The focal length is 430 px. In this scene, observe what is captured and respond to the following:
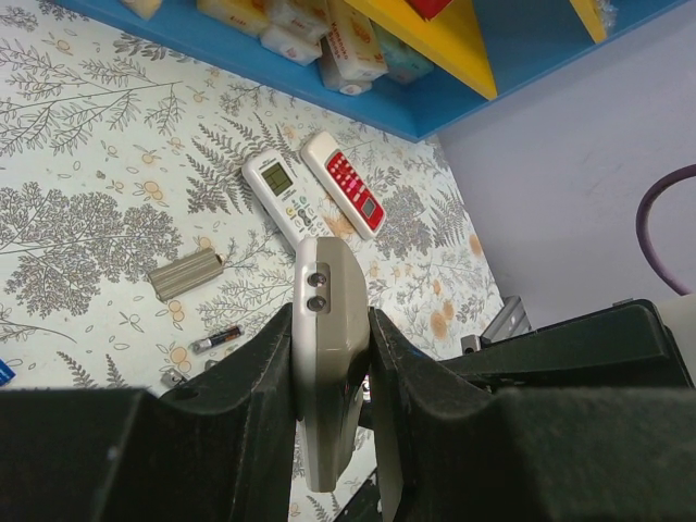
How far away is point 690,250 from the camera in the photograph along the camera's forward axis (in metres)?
0.63

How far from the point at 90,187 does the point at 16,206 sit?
0.05 meters

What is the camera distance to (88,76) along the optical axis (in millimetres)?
318

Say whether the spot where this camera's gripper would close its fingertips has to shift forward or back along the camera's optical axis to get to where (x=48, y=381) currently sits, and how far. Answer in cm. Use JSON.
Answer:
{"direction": "forward", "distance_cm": 10.3}

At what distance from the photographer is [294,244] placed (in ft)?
1.34

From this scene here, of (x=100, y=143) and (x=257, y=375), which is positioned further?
(x=100, y=143)

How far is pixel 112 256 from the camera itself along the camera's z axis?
0.30m

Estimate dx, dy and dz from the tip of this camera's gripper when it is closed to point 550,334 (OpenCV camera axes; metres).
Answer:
(0.088, 0.010, 0.024)

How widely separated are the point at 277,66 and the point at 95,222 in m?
0.27

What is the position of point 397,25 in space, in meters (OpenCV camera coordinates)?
(0.055, -0.229, 0.404)

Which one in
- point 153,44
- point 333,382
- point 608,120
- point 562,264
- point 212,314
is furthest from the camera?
point 562,264

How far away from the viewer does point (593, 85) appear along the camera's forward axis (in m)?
0.63

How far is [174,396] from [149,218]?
0.935ft

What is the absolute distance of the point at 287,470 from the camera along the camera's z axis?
11.5 cm

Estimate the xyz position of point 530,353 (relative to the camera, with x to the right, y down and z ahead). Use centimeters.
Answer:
(7.7, 3.6, 17.2)

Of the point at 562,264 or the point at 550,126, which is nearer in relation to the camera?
the point at 550,126

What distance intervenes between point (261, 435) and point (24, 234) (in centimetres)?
26.6

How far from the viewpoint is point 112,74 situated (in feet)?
1.09

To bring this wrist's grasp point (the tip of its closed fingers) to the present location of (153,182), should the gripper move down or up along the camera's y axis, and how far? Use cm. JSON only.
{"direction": "up", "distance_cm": 8.3}

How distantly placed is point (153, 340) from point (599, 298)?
715 mm

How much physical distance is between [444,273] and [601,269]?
11.45 inches

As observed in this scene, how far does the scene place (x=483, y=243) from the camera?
2.653 feet

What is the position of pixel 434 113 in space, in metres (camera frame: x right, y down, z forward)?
(0.143, -0.228, 0.642)

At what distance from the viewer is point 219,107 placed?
40.4cm

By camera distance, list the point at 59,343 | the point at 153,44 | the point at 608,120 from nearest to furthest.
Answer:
the point at 59,343, the point at 153,44, the point at 608,120

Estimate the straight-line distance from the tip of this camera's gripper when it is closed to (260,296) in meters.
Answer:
0.24
